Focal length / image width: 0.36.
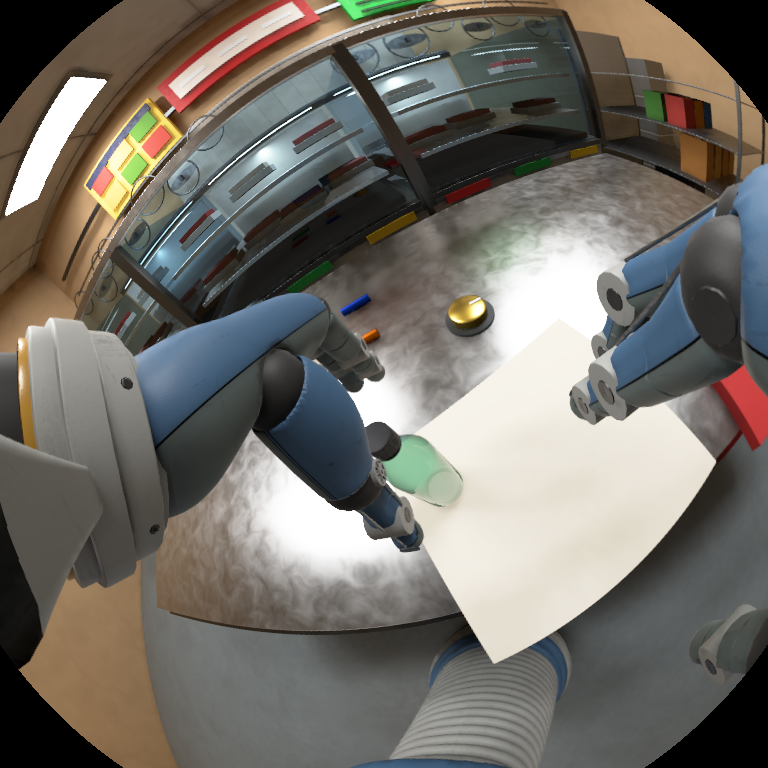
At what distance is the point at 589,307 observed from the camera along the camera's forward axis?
478 mm

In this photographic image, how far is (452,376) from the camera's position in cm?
56.5

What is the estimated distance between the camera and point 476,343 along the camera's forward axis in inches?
22.77

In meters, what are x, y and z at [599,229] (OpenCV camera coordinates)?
(0.636, -0.456, 0.562)

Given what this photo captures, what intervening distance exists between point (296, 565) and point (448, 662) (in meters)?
0.78

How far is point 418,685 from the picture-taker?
766 mm

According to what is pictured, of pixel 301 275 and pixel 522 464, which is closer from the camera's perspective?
pixel 522 464

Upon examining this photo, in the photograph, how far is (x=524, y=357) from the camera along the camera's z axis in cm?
45.6

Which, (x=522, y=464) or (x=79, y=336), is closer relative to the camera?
(x=79, y=336)

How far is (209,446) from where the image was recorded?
2.89 inches

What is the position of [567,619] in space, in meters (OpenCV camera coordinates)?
(0.240, 0.307, 0.215)

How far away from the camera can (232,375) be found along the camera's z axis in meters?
0.09

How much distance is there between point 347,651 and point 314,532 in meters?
1.22

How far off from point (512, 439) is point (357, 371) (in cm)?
27.2

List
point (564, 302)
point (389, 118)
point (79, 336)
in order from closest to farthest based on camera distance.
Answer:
point (79, 336), point (564, 302), point (389, 118)

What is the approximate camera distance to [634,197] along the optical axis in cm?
54.6

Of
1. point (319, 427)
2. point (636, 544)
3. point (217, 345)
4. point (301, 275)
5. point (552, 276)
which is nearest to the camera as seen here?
point (217, 345)

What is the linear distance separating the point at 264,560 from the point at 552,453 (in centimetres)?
64.2

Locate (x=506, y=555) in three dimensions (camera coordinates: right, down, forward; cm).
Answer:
(16.9, 23.6, 30.9)

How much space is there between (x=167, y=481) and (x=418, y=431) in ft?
1.46

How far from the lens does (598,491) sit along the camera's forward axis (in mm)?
288

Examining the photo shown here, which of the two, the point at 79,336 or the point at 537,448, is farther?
the point at 537,448

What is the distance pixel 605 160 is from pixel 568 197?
1.870 feet
